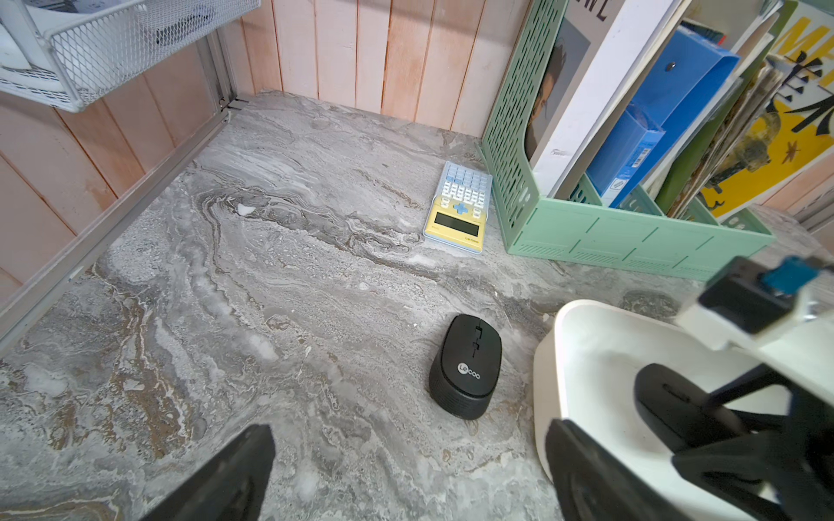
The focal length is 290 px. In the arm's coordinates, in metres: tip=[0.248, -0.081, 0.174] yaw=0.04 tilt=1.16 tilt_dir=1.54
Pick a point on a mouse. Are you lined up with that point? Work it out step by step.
Mouse: at (464, 371)
Where the gripper would land, going straight down: (372, 483)
Offset right in the picture: about 0.070 m
Offset up in the picture: about 0.072 m
Picture right, in the arm's axes = (cos(yaw), sin(yaw)) = (cos(0.04), sin(0.04)) = (0.999, 0.040)
Picture up, in the arm's axes = (-sin(yaw), cos(yaw)) = (-0.040, 0.999)
Move = offset right * picture right + offset up * picture up = 0.070 * (0.999, 0.040) + 0.072 * (-0.040, 0.999) = (0.067, 0.075) m
Goal = tip + move = (0.248, -0.081) + (0.067, 0.075) = (0.315, -0.006) m
Distance to move = sqrt(0.067^2 + 0.075^2) = 0.101 m
Lined up (within 0.02 m)? 0.101 >= 0.02, so no
